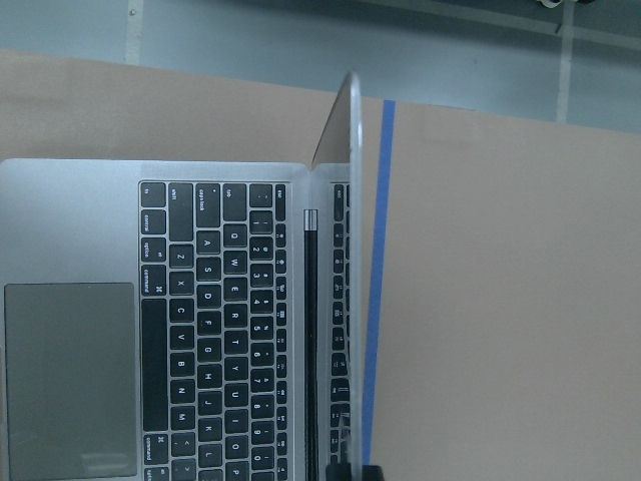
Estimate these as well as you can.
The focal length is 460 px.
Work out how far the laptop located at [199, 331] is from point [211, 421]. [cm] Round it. 7cm.
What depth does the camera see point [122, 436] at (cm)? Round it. 32cm.
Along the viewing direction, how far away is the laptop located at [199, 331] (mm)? 332mm.
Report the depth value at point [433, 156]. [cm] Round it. 38cm.
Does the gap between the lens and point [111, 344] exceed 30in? No.
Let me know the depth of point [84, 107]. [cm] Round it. 33cm.
